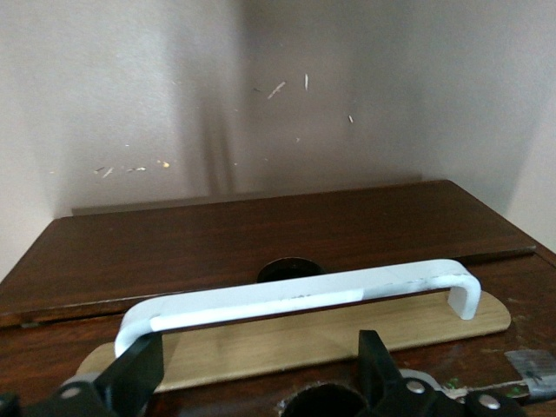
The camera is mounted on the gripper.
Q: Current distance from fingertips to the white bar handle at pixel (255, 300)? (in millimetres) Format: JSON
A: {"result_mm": 38}
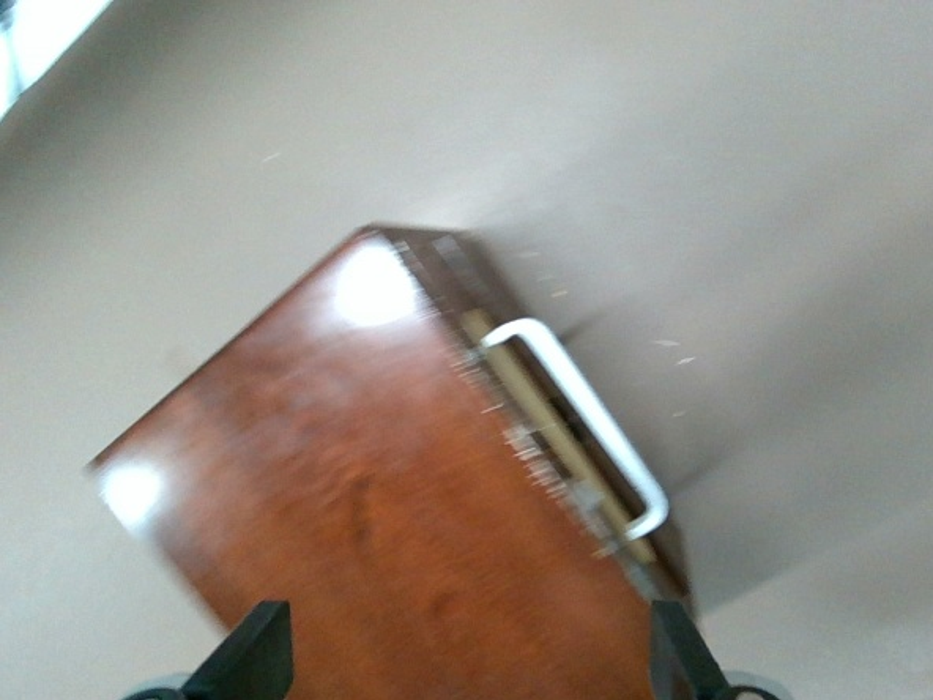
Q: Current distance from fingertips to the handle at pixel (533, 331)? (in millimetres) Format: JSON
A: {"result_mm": 243}
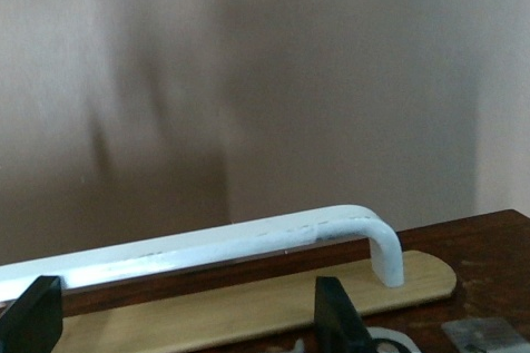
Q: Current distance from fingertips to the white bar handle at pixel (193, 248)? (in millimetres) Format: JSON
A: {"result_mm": 19}
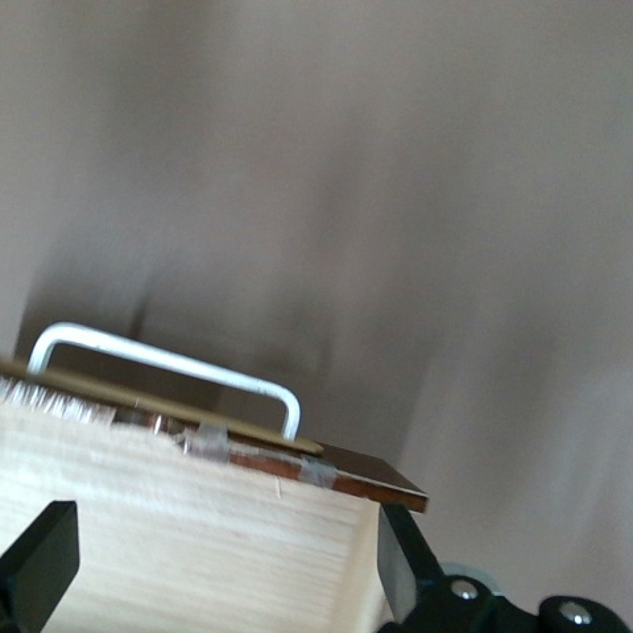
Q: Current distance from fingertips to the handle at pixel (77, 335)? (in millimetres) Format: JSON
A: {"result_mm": 248}
